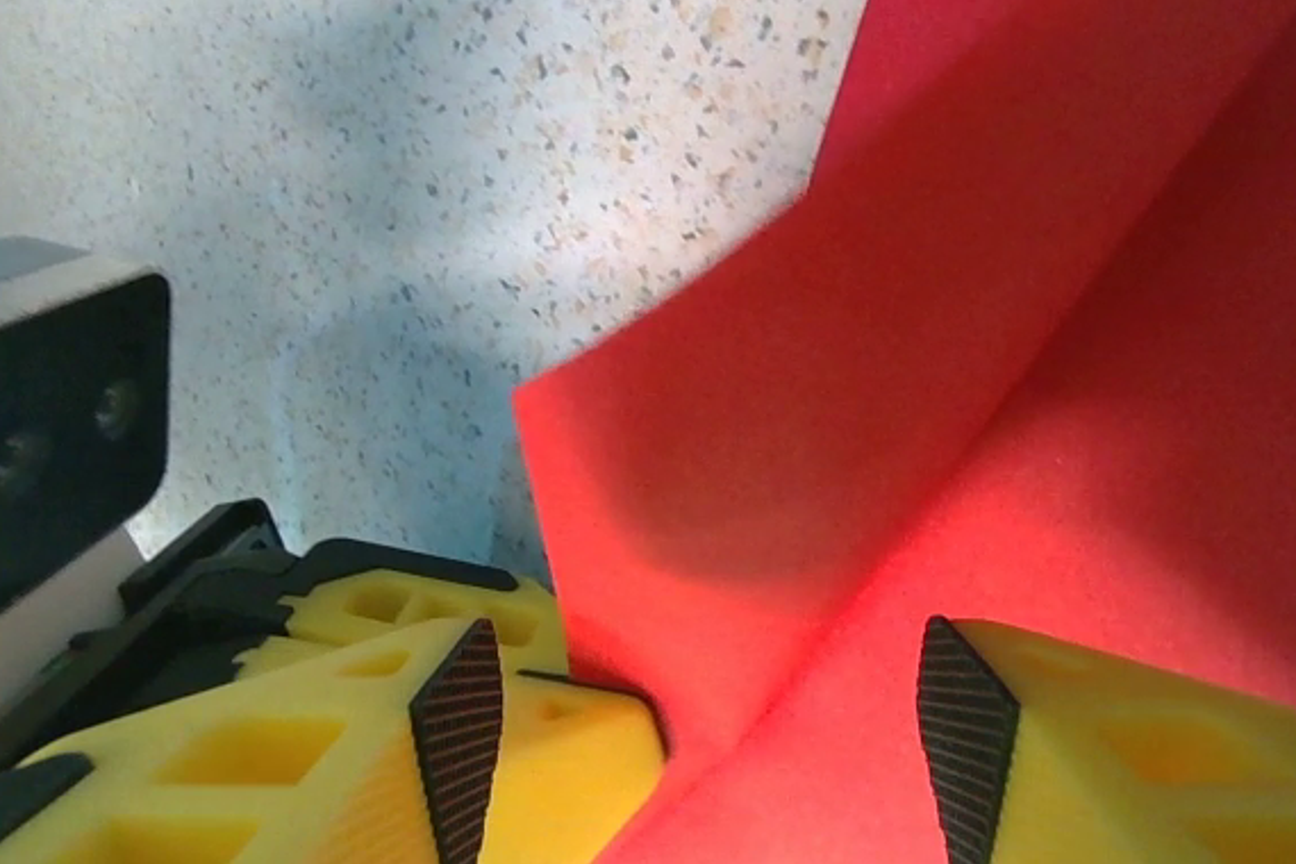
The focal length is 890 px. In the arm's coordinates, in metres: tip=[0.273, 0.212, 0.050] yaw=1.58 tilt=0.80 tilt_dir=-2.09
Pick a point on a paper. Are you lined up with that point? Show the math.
Paper: pixel (1058, 346)
Going straight down, the gripper lands at: (907, 558)
Offset right in the picture: about 0.020 m
Offset up in the picture: about 0.031 m
Picture right, in the arm's axes = (cos(yaw), sin(yaw)) = (cos(1.58), sin(1.58)) = (-0.009, 1.000)
Picture up, in the arm's axes = (-sin(yaw), cos(yaw)) = (-1.000, -0.009)
Move = offset right * picture right + offset up * picture up = 0.020 * (-0.009, 1.000) + 0.031 * (-1.000, -0.009) = (-0.031, 0.020) m
New position = tip + move = (0.273, 0.212) + (-0.031, 0.020) = (0.242, 0.232) m
Distance to move = sqrt((-0.031)^2 + 0.020^2) = 0.037 m
Lined up (within 0.02 m)? 0.037 >= 0.02, so no
